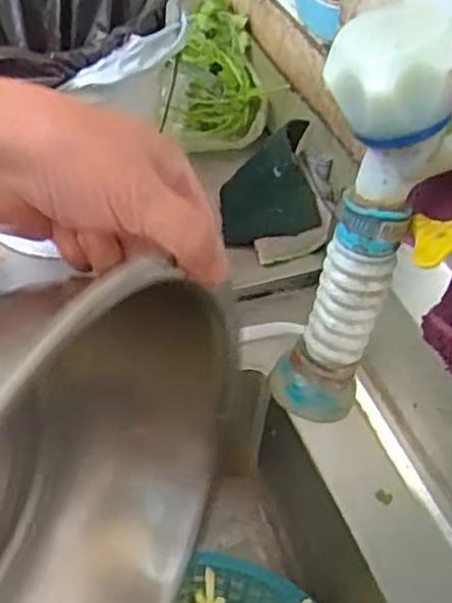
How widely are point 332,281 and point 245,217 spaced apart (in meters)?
0.40

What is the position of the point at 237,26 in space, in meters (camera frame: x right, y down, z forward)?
(0.014, -0.321, 0.841)

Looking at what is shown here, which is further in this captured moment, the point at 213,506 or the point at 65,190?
the point at 213,506

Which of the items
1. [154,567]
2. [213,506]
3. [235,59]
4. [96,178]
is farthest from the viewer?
[235,59]

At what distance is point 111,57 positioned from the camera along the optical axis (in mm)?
529

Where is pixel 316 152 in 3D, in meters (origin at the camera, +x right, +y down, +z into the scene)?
(0.089, -0.146, 0.698)

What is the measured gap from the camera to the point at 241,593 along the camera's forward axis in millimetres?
608

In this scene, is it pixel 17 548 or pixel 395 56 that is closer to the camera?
pixel 395 56

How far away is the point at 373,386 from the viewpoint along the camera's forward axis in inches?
23.28

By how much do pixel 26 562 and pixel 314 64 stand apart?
21.05 inches

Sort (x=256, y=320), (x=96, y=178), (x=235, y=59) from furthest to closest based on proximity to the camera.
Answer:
(x=235, y=59) → (x=256, y=320) → (x=96, y=178)

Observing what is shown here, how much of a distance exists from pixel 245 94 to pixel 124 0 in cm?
20.6

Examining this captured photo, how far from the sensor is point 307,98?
740 millimetres

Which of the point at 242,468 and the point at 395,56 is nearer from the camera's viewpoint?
the point at 395,56

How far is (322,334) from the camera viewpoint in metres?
0.30

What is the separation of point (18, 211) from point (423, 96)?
0.17 m

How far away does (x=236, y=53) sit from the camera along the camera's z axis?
2.759 feet

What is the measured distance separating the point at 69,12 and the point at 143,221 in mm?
480

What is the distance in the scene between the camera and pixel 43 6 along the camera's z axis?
0.69m

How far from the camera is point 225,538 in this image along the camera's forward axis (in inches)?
27.61

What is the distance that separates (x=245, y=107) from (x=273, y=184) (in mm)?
157

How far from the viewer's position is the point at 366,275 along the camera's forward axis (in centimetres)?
28.2

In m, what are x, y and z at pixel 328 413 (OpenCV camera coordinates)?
(0.048, 0.053, 0.323)
